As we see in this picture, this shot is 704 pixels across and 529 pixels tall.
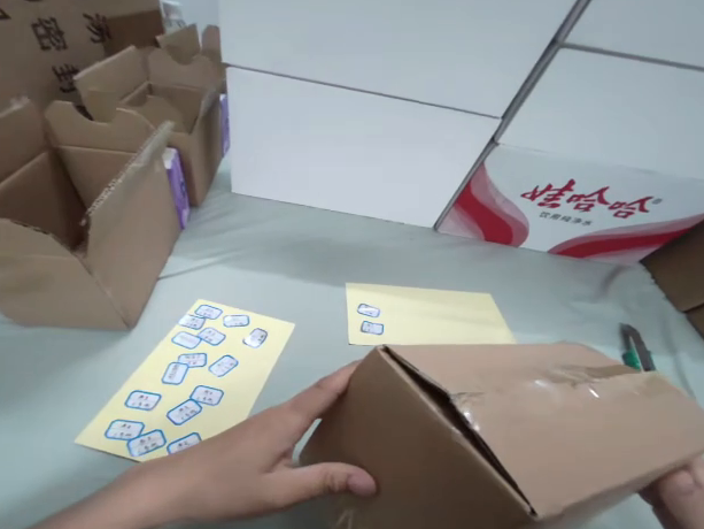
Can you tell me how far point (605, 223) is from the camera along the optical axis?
58.9cm

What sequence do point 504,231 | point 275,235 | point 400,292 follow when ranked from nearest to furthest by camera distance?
point 400,292 → point 275,235 → point 504,231

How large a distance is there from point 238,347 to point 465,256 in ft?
1.316

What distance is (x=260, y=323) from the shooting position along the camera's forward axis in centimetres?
39.6

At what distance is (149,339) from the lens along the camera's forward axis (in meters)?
0.354

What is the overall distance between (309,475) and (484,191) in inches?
20.58

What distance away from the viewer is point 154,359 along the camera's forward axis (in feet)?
1.104

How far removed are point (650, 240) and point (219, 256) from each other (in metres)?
0.659

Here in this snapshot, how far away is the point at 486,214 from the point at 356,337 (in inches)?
13.66

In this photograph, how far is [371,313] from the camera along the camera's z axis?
44.3 centimetres

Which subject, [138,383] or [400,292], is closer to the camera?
[138,383]

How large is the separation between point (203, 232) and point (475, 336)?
16.06 inches

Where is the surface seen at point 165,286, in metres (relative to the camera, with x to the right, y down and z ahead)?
(-0.222, 0.036, 0.412)

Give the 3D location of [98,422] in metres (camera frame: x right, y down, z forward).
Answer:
(-0.217, 0.178, 0.277)

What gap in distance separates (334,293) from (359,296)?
0.107 feet

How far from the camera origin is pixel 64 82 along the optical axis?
1.474 ft

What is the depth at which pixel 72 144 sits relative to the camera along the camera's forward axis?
1.220 feet

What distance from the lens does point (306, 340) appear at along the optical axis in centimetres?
39.7

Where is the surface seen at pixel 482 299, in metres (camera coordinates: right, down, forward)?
(0.177, 0.066, 0.514)

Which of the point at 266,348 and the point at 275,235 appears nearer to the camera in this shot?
the point at 266,348

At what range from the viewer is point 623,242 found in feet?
2.048

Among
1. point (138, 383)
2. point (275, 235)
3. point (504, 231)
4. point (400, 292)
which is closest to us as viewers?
point (138, 383)
